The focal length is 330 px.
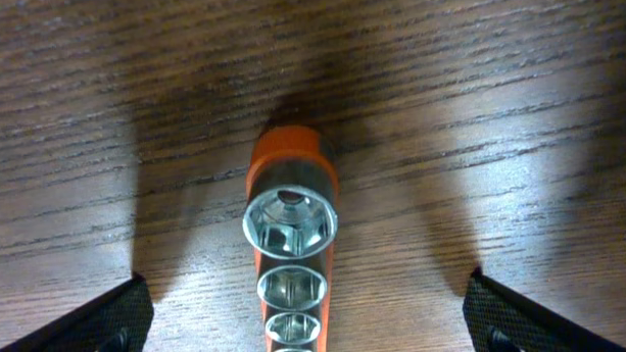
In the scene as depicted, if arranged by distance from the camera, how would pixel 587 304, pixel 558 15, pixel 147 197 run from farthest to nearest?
pixel 587 304 > pixel 147 197 > pixel 558 15

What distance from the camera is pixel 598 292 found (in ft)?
0.32

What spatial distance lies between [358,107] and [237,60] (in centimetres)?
2.5

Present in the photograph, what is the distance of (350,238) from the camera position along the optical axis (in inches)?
3.36

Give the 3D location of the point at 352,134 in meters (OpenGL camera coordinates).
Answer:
(0.008, 0.009, -0.069)

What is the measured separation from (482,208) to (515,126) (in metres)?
0.02

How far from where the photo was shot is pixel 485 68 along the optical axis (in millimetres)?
63

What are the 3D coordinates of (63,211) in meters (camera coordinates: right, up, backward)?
(-0.061, -0.009, -0.081)

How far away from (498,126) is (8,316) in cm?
14.9

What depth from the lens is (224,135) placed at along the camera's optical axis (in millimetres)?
69

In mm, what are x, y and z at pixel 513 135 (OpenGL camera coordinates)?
(42, 9, -70)

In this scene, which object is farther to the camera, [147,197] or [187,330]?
[187,330]

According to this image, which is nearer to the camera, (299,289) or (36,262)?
(299,289)

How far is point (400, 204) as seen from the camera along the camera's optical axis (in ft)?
0.26

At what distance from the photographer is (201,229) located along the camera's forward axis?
83 millimetres

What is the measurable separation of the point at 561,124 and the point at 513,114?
1.1 cm

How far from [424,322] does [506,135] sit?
0.07 m

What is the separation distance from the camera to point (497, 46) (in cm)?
6.1

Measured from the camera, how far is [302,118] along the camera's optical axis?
0.07 metres

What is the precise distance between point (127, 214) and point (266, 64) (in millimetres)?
52

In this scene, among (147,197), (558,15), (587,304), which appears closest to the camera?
(558,15)

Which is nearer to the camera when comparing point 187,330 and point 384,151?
point 384,151

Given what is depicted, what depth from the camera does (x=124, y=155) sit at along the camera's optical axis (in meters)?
0.07
